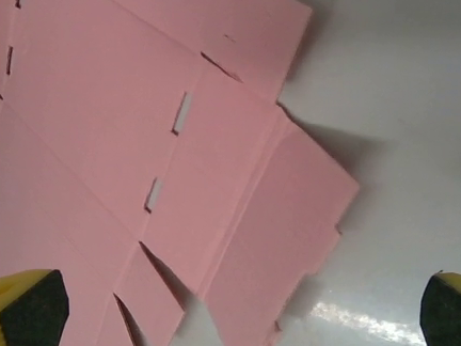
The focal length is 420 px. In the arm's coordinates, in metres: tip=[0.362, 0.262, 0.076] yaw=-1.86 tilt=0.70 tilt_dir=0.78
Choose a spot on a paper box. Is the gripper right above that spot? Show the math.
Paper box: at (112, 99)
Spot straight below the gripper: (351, 217)
Gap right in the image: about -0.126 m
Gap up in the image: about 0.035 m
Image right, in the arm's axes = (cos(yaw), sin(yaw)) = (cos(-1.86), sin(-1.86)) = (-0.285, -0.958)
Image up, in the arm's axes = (-sin(yaw), cos(yaw)) = (0.958, -0.285)
Move = gap right * image right + gap up * image up = -0.126 * (-0.285, -0.958) + 0.035 * (0.958, -0.285) = (0.069, 0.111) m
Target = tip + move = (0.362, 0.262) + (0.069, 0.111) = (0.431, 0.373) m
Distance to move = sqrt(0.069^2 + 0.111^2) = 0.131 m
Lined up (within 0.02 m)? 0.131 >= 0.02, so no
